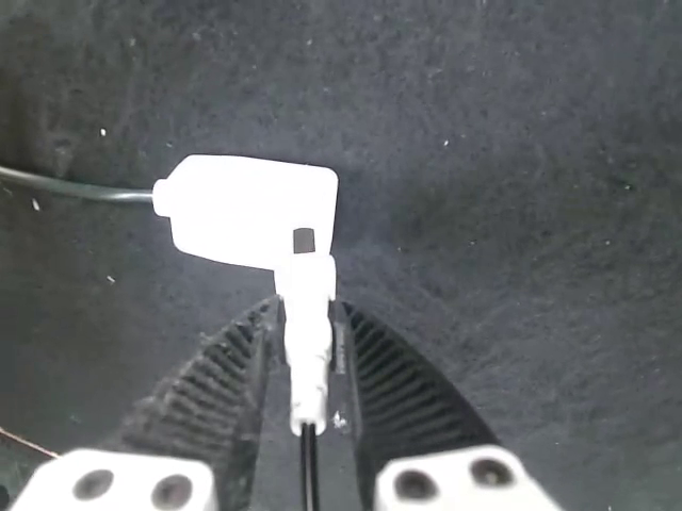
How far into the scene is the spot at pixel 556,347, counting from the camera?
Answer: around 18.4 centimetres
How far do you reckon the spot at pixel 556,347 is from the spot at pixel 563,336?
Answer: around 0.6 centimetres
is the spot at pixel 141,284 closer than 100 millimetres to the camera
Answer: no
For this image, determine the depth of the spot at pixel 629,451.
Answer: around 21.3 centimetres
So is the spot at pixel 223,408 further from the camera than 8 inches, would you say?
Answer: no
